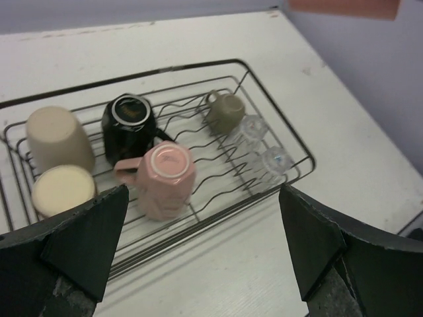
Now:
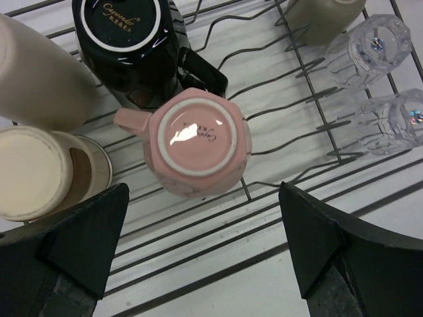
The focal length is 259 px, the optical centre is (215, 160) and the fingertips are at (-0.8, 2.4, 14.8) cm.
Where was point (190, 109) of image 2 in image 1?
[166, 150]
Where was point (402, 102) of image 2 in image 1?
[271, 152]
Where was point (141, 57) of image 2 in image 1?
[140, 128]
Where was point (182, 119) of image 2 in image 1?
[162, 154]
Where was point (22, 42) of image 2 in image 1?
[77, 124]
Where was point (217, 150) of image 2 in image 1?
[180, 166]
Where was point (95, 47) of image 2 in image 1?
[118, 124]
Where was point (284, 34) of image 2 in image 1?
[206, 124]
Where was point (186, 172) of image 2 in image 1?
[166, 176]
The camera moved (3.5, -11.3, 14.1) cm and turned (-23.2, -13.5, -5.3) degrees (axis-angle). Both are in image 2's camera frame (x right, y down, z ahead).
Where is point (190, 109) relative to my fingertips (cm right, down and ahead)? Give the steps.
Match in image 1: (166, 150)
Lens distortion: small
Without the rotation = (166, 150) rotated by (23.2, 13.5, 5.3) degrees = (233, 36)
Disparity in y = 36 - 109 = -73 px
Pixels from centre = 36 - 160 = -124 px
Depth = (focal length × move down - pixels from centre × move ahead) / disparity = (259 × (-11.3) - (-124) × 14.1) / (-73) = (-2926.7 - (-1748.4)) / (-73) = -1178.3 / (-73) = 16.1 cm
Right of the camera = (x - centre x) × depth / focal length = (190 - 215) × 16.1 / 259 = -1.6 cm
Down from the camera = (y - centre y) × depth / focal length = (109 - 160) × 16.1 / 259 = -3.2 cm
Offset = (right, down, depth) - fingertips = (-1.6, -3.2, 16.1) - (-0.8, 2.4, 14.8) = (-0.8, -5.6, 1.3) cm
Would the fingertips close on that exact spot? no
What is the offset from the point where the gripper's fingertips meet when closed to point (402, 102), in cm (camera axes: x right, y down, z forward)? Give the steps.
Match in image 1: (271, 152)
Lens distortion: small
Without the rotation = (271, 152) rotated by (23.2, 13.5, 5.3) degrees = (356, 43)
Disparity in y = 43 - 102 = -59 px
Pixels from centre = 43 - 160 = -117 px
Depth = (focal length × move down - pixels from centre × move ahead) / disparity = (259 × (-11.3) - (-117) × 14.1) / (-59) = (-2926.7 - (-1649.7)) / (-59) = -1277 / (-59) = 21.6 cm
Right of the camera ≈ 15.9 cm
Down from the camera ≈ -5.0 cm
Offset = (right, down, depth) - fingertips = (15.9, -5.0, 21.6) - (-0.8, 2.4, 14.8) = (16.7, -7.4, 6.8) cm
Would the fingertips close on that exact spot? no
